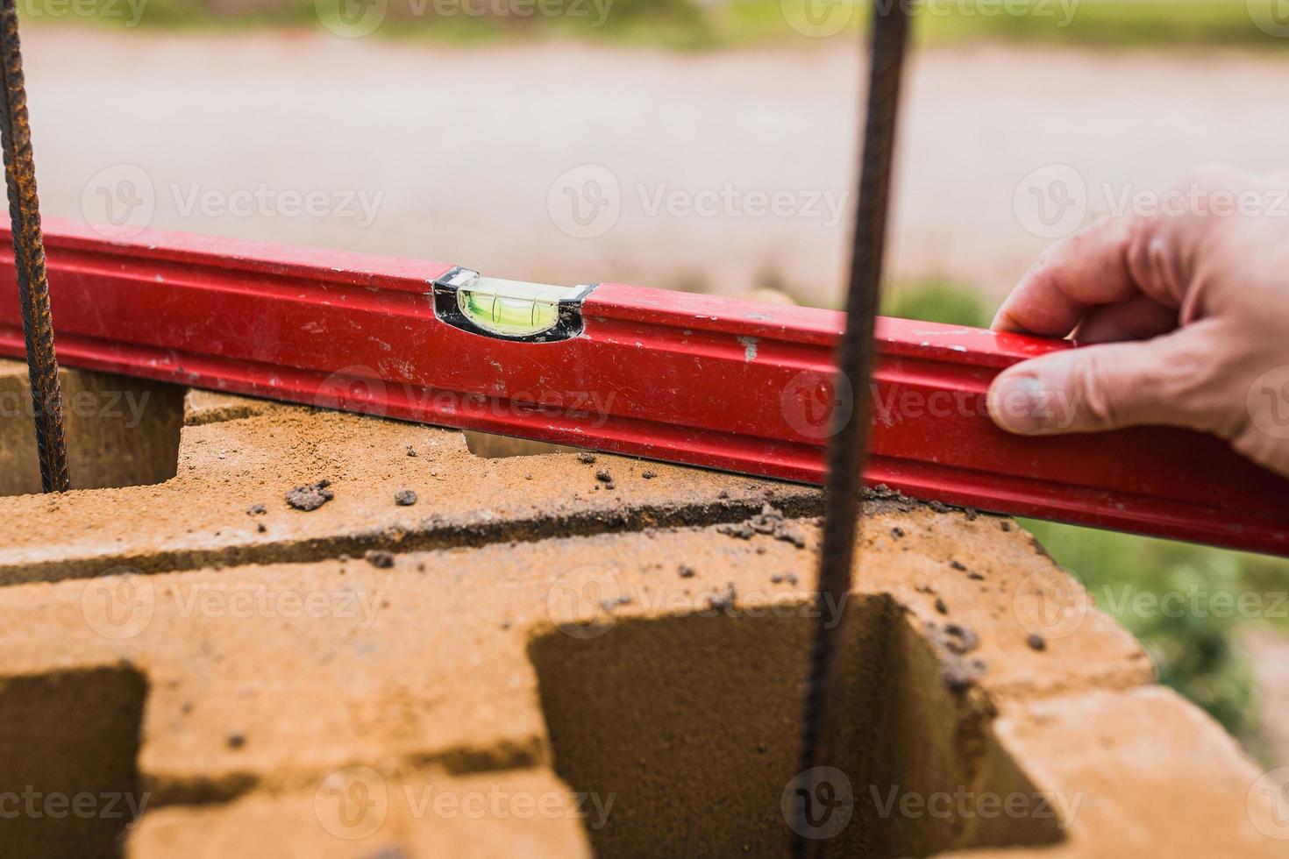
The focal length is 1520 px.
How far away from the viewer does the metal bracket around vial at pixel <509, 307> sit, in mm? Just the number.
512
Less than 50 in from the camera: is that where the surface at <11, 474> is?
yep
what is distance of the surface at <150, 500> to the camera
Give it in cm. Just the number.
48.3
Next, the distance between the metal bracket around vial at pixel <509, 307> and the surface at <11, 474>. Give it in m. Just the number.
0.226
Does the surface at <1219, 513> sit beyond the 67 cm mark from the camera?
nope
